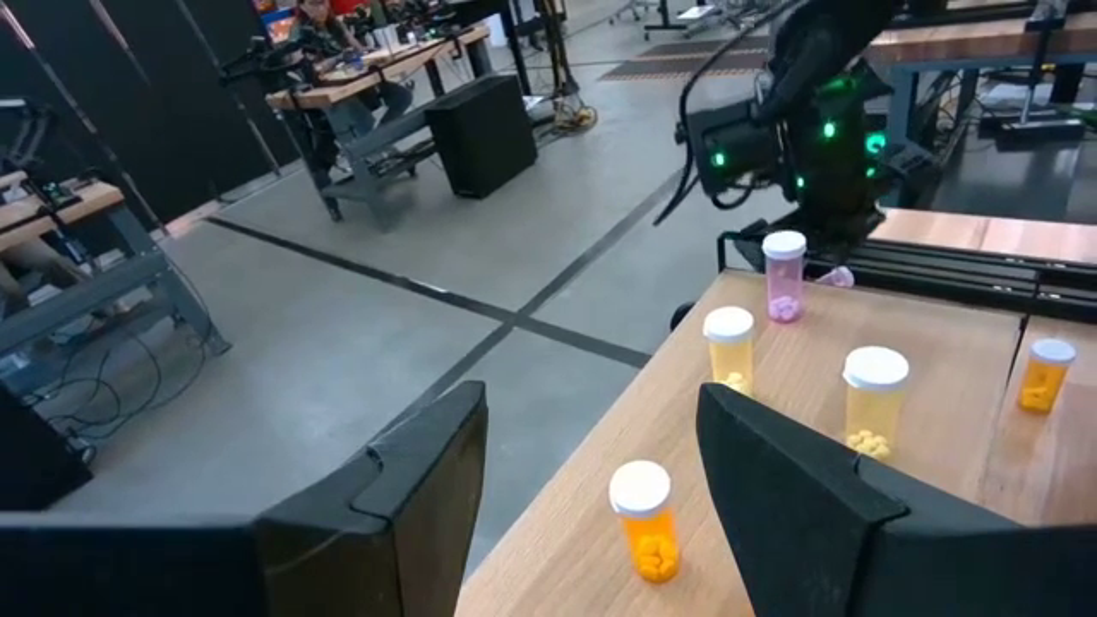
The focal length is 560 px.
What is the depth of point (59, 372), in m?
2.312
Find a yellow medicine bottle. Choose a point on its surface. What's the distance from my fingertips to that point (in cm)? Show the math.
Where the fingertips would meet: pixel (603, 410), depth ≈ 11.0 cm
Yellow medicine bottle: pixel (641, 479), depth ≈ 24.2 cm
Ahead = object depth - fingertip depth = 24.2 - 11.0 = 13.2 cm
Right of the fingertips ≈ 2.9 cm
Down from the fingertips ≈ 5.3 cm
Total distance = √(ahead² + right² + down²) = √(13.2² + 2.9² + 5.3²) = 14.5 cm
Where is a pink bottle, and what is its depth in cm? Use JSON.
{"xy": [785, 242], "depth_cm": 36.4}
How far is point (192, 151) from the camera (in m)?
3.973
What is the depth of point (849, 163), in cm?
44.9
